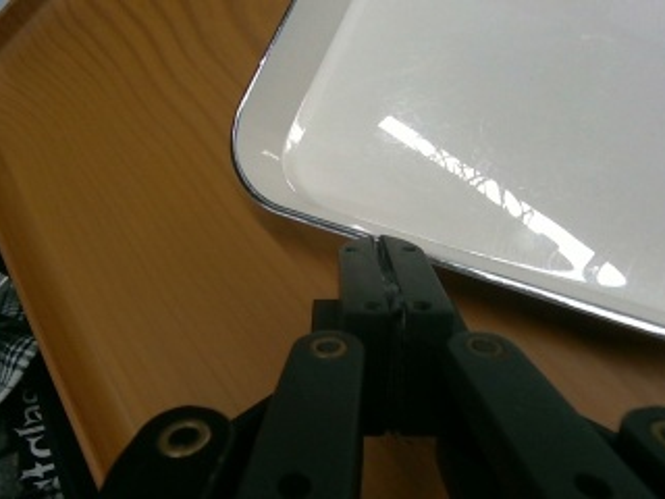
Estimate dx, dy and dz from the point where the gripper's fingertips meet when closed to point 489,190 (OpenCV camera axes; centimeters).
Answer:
(3.2, -2.2, 0.8)

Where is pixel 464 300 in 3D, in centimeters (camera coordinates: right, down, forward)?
(3.4, 1.3, 11.6)

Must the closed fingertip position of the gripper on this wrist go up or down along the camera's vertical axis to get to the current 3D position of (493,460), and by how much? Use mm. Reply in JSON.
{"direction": "down", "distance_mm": 19}

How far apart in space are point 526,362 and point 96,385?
0.137 metres

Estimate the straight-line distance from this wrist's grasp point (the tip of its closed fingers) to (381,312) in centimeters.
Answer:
3.6

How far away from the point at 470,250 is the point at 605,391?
44 millimetres

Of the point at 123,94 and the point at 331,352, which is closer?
the point at 331,352

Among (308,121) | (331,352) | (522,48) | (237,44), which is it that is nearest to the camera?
(331,352)

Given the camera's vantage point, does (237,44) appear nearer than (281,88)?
No

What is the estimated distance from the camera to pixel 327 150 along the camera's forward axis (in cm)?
14.4

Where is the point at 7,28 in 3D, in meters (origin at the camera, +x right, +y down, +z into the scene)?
(-0.169, -0.115, 0.236)

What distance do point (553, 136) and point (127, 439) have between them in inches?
5.95

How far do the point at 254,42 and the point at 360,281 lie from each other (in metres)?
0.125

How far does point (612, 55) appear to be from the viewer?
0.118 m

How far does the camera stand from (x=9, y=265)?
0.167 meters

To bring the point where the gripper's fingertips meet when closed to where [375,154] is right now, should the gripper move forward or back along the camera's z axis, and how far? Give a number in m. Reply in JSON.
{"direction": "forward", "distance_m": 0.024}

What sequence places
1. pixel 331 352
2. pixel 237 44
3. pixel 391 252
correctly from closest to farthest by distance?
1. pixel 331 352
2. pixel 391 252
3. pixel 237 44

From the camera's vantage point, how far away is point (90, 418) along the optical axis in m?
0.138

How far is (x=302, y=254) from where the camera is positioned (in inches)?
5.39

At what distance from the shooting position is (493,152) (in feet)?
0.402

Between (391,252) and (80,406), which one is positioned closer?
(391,252)

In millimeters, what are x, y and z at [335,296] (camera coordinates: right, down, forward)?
(1, 13, 125)

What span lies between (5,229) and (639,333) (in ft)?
0.707

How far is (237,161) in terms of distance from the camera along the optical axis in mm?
149

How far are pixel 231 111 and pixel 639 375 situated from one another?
14.7 centimetres

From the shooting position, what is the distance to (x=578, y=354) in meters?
0.101

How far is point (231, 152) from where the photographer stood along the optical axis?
0.499ft
